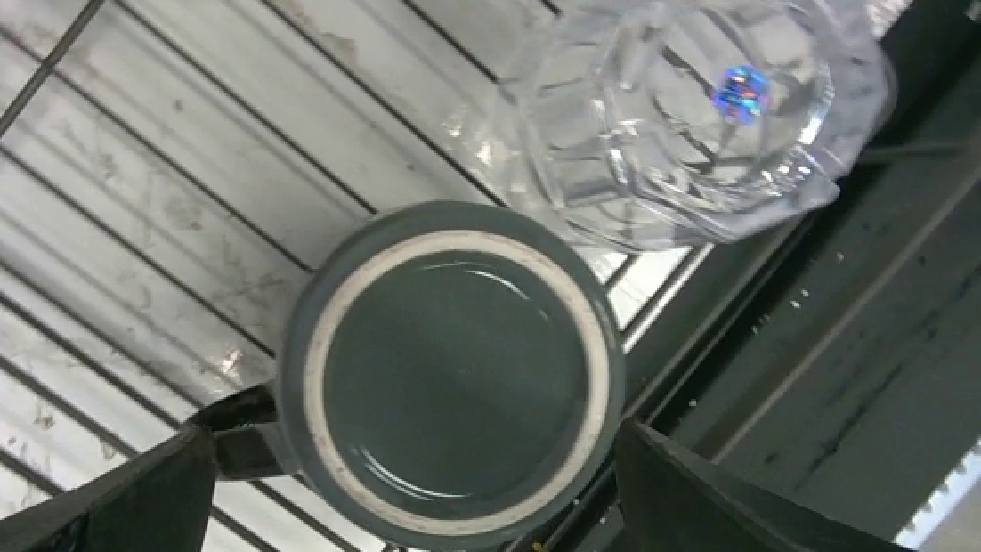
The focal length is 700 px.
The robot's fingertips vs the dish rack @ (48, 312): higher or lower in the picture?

In the picture, the robot's fingertips appear lower than the dish rack @ (48, 312).

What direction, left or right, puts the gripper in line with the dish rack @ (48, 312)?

Left, no doubt.

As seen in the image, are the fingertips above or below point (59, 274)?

The fingertips appear below point (59, 274) in the image.

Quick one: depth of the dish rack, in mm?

Around 253 mm.

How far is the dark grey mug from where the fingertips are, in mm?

Around 14 mm, I'd say.

